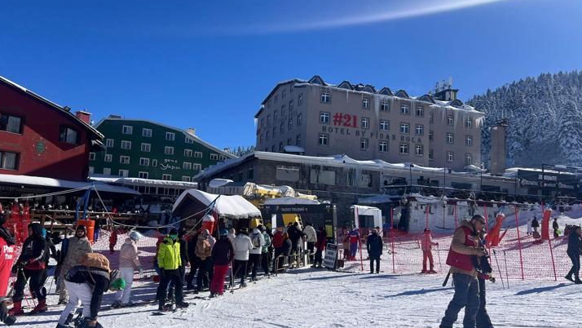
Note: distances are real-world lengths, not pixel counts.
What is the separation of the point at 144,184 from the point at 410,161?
88.9ft

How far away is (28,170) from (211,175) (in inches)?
653

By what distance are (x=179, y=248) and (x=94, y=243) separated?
14.0 metres

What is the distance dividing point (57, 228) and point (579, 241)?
71.4 feet

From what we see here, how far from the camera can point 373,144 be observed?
42950 mm

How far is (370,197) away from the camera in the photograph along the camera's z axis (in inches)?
1341

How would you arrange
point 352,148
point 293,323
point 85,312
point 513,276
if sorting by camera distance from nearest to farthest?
1. point 85,312
2. point 293,323
3. point 513,276
4. point 352,148

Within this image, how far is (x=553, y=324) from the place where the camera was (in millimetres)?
7126

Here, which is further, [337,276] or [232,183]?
[232,183]

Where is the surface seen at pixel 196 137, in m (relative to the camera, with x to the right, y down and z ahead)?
(-12.49, -3.48, 58.24)

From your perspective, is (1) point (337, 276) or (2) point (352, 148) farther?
(2) point (352, 148)

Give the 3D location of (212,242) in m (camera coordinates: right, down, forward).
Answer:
(-1.99, 1.99, 11.17)

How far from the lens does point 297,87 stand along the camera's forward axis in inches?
1663

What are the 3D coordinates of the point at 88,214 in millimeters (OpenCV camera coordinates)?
(-10464, 2590, 22789)

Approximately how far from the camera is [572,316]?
7715mm

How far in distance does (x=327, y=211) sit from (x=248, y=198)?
4.59 metres

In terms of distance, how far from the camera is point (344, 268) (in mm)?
15878

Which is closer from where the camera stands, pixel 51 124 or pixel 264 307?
pixel 264 307

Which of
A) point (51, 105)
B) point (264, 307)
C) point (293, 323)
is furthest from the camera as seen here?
point (51, 105)

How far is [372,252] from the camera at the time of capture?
14439 millimetres

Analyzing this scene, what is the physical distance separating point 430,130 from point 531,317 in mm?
41880

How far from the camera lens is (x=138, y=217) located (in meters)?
26.0

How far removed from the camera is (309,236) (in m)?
16.8
